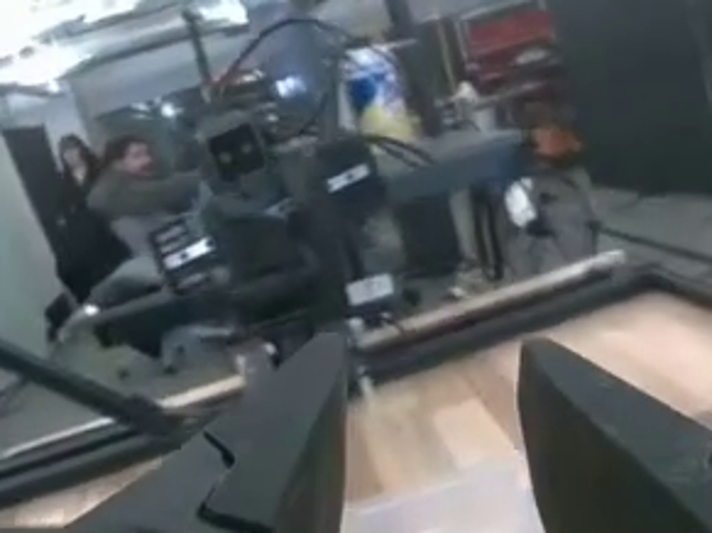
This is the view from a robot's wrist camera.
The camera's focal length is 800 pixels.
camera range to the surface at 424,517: 48 cm
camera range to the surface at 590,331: 75 cm
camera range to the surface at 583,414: 8 cm
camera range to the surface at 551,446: 9 cm
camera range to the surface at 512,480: 49 cm
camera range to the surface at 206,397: 80 cm
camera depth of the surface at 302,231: 60 cm
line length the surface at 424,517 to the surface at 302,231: 22 cm
